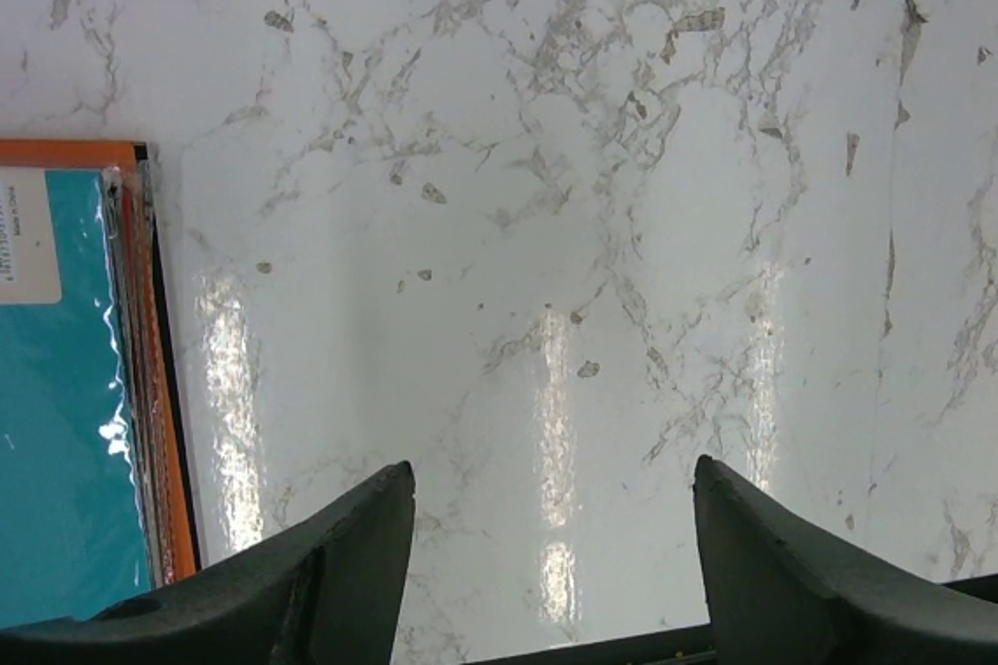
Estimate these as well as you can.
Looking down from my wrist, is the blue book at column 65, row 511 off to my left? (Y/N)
Y

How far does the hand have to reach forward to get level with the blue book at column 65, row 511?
Roughly 3.6 cm ahead of the tips.

